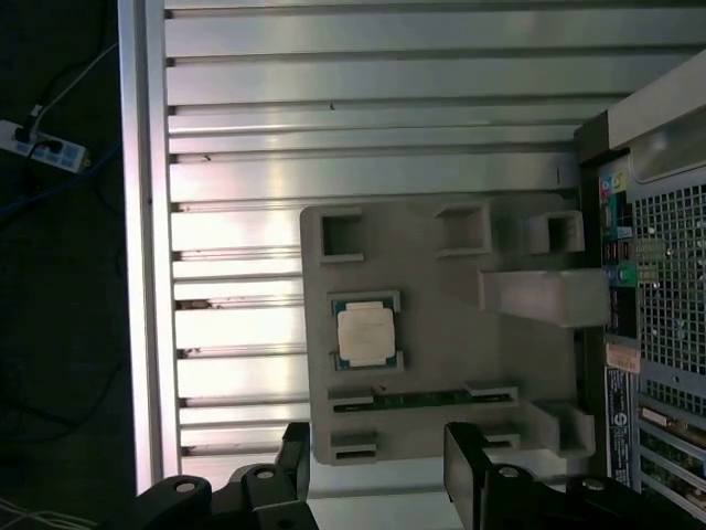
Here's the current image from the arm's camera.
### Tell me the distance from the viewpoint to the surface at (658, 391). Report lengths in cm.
approximately 29.7 centimeters

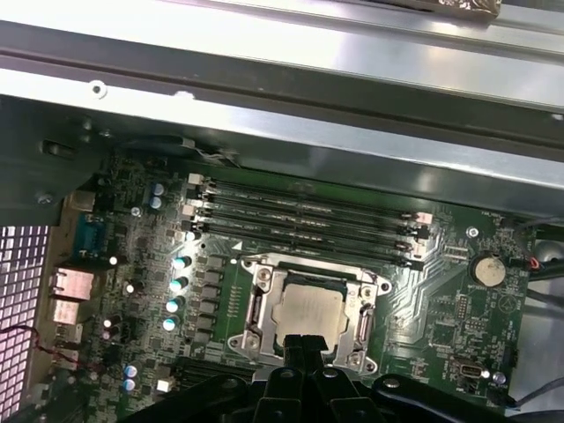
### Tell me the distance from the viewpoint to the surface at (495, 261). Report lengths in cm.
approximately 23.2 centimeters

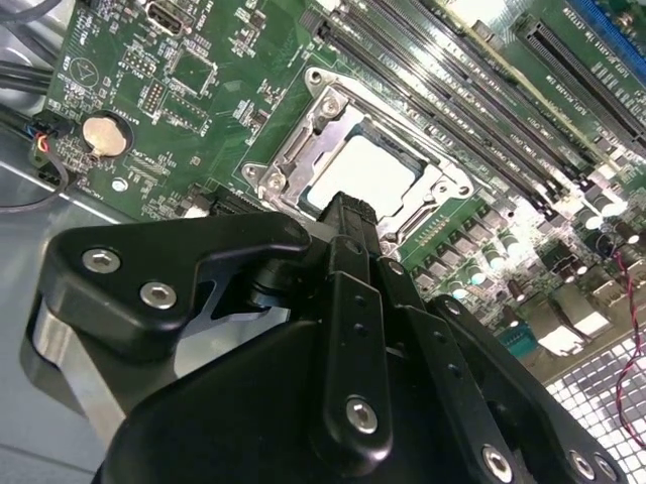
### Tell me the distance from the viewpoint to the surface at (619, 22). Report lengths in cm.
approximately 15.0 centimeters

